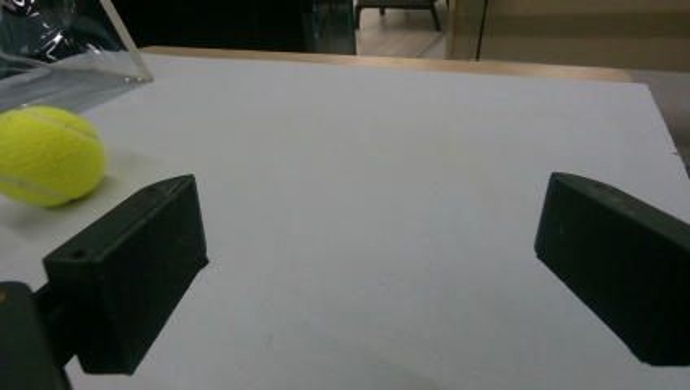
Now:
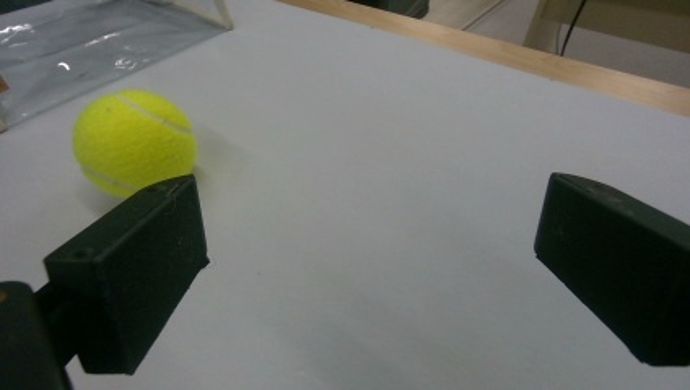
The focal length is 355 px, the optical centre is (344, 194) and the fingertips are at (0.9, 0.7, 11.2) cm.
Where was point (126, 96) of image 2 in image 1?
[27, 108]
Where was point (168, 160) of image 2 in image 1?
[72, 158]
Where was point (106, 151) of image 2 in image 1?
[8, 152]
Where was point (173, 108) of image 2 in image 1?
[77, 118]
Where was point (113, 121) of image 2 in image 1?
[14, 126]
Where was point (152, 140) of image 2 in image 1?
[54, 140]
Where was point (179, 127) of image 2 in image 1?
[83, 132]
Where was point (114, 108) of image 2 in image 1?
[16, 116]
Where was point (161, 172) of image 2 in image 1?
[67, 170]
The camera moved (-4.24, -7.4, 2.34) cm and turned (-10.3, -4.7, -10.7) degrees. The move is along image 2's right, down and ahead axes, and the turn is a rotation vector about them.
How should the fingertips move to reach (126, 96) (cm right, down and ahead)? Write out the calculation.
Same point in image 1: (27, 108)
Lens distortion: small
With the camera's turn undone = (27, 108) rotated by (10.3, 4.7, 10.7) degrees = (82, -12)
Disparity in y = -12 - 96 = -108 px
Pixels from centre = -12 - 194 = -206 px
Depth = (focal length × move down - pixels from centre × move ahead) / disparity = (355 × (-7.4) - (-206) × 2.34) / (-108) = (-2627 - (-482.04)) / (-108) = -2144.96 / (-108) = 19.9 cm
Right of the camera ≈ -12.4 cm
Down from the camera ≈ -5.6 cm
From the fingertips = (right, down, depth) - fingertips = (-12.4, -5.6, 19.9) - (0.9, 0.7, 11.2) = (-13.3, -6.3, 8.7) cm
Between the fingers? no
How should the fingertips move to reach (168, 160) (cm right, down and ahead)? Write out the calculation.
Same point in image 1: (72, 158)
Lens distortion: small
With the camera's turn undone = (72, 158) rotated by (10.3, 4.7, 10.7) degrees = (121, 48)
Disparity in y = 48 - 160 = -112 px
Pixels from centre = 48 - 194 = -146 px
Depth = (focal length × move down - pixels from centre × move ahead) / disparity = (355 × (-7.4) - (-146) × 2.34) / (-112) = (-2627 - (-341.64)) / (-112) = -2285.36 / (-112) = 20.4 cm
Right of the camera = (x - centre x) × depth / focal length = (168 - 344) × 20.4 / 355 = -10.1 cm
Down from the camera = (y - centre y) × depth / focal length = (160 - 194) × 20.4 / 355 = -2.0 cm
From the fingertips = (right, down, depth) - fingertips = (-10.1, -2.0, 20.4) - (0.9, 0.7, 11.2) = (-11.0, -2.7, 9.2) cm
Between the fingers? no
